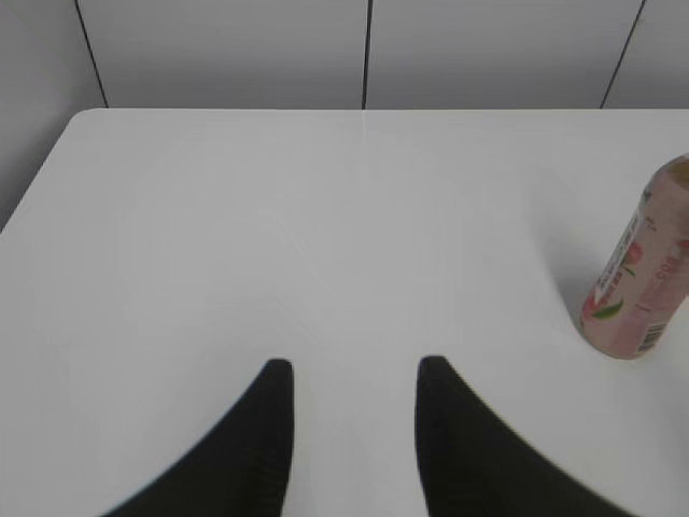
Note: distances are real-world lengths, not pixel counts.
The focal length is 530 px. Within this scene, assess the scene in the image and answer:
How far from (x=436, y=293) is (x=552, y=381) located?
12.0 cm

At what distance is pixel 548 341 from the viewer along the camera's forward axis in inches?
17.57

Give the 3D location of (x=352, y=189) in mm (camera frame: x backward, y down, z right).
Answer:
(-594, -58, 9)

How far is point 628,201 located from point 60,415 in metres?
0.579

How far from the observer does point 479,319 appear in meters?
0.462

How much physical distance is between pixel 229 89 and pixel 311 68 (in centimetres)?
12.5

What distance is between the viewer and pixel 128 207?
1.848 ft

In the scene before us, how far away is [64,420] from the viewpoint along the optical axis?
0.386 metres

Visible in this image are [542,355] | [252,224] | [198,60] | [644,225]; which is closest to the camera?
[644,225]

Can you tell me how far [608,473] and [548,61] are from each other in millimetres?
588

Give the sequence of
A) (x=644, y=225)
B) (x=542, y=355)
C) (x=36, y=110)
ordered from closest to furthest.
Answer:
(x=644, y=225)
(x=542, y=355)
(x=36, y=110)

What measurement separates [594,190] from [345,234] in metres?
0.293

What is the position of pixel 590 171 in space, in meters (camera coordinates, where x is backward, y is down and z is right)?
(-0.627, -0.081, 0.289)

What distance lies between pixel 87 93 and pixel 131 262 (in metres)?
0.362

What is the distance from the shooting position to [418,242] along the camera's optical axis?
0.532 m

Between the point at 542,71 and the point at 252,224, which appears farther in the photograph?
the point at 542,71

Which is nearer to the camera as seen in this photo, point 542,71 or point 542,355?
point 542,355

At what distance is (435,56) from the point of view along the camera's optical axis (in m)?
0.763

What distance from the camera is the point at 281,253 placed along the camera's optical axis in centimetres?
51.7

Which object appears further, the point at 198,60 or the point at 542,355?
the point at 198,60

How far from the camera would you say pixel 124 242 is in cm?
52.4

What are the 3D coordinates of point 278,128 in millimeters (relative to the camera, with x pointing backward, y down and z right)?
(-686, -145, -86)

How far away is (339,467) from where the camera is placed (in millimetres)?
364
